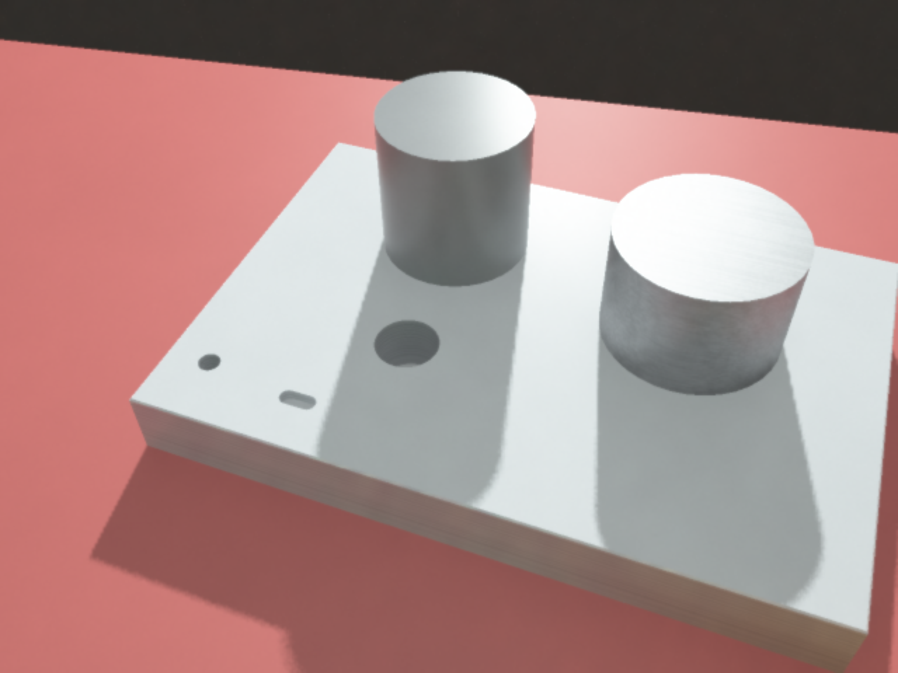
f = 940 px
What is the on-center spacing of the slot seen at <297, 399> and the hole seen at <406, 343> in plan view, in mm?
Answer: 36 millimeters
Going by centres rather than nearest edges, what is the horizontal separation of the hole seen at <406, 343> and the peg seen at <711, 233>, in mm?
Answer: 81 millimeters
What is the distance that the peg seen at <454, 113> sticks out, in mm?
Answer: 46 millimeters
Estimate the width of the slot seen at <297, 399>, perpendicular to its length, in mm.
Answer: 5 millimeters
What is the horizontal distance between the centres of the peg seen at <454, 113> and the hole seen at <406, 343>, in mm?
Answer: 49 millimeters
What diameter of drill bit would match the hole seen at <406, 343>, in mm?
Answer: 19 millimeters
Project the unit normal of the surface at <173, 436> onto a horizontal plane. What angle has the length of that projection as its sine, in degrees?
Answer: 90°
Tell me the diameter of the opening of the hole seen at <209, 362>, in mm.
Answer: 6 millimeters
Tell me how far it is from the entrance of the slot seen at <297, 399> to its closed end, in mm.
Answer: 4 millimeters
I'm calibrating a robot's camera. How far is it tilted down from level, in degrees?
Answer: 46°
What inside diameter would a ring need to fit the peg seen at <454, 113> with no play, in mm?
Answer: 46 millimeters
